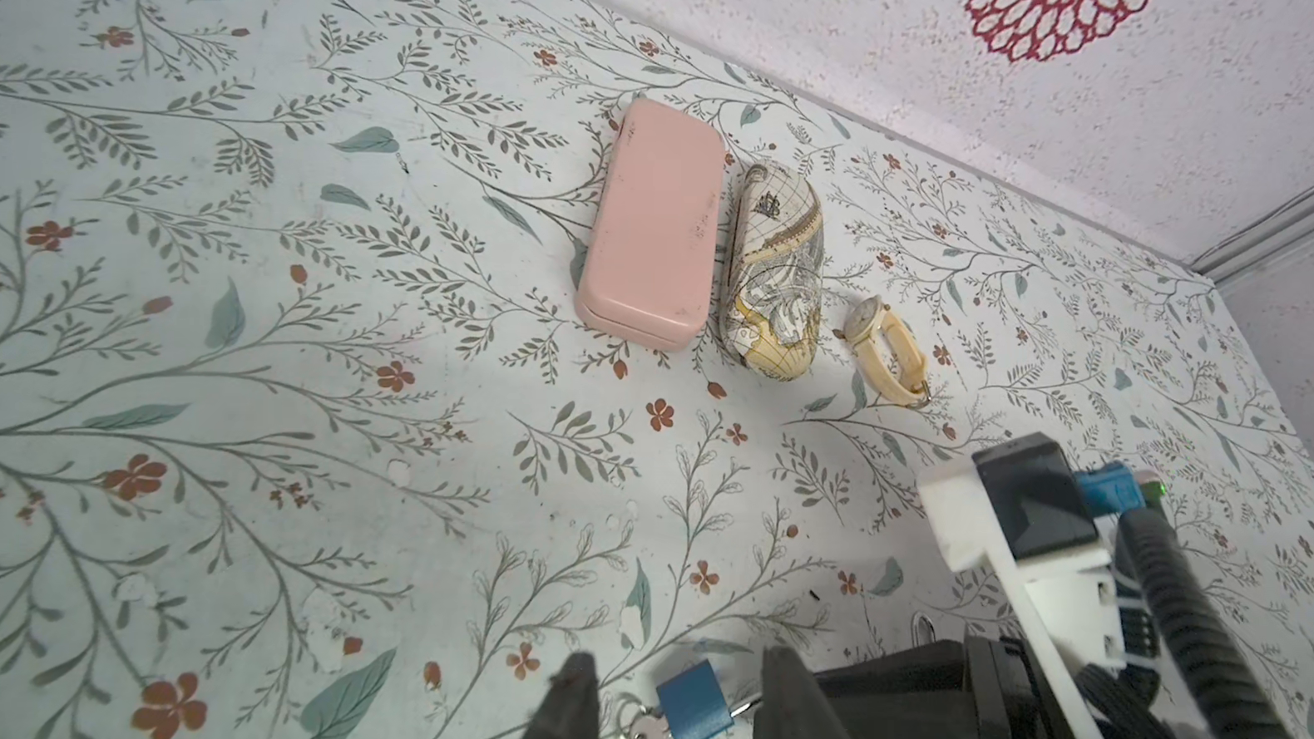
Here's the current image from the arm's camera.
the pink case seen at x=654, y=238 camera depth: 31 cm
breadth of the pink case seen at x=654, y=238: 7 cm
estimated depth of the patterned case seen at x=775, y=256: 33 cm
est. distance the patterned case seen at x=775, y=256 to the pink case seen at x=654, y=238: 7 cm
